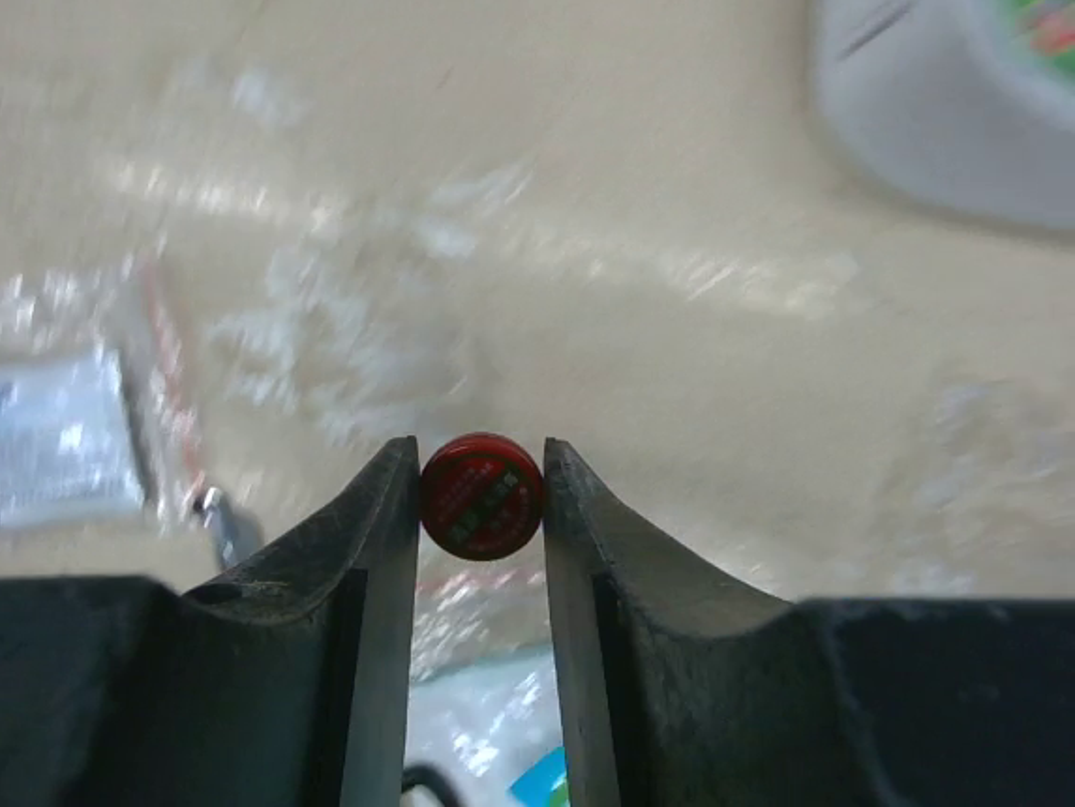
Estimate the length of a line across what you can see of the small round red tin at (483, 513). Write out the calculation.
True size: about 2.4 cm
Edges: (483, 432), (483, 560)
Apparent size = 560 - 432 = 128 px
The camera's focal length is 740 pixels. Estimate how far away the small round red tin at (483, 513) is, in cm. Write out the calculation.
Distance from the camera = focal length * true size / apparent size = 740 * 2.4 / 128 = 13.9 cm
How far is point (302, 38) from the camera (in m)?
0.23
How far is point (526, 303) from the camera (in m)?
0.24
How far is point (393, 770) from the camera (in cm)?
9.4
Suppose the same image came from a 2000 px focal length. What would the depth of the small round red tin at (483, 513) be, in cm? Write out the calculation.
Distance from the camera = focal length * true size / apparent size = 2000 * 2.4 / 128 = 37.5 cm
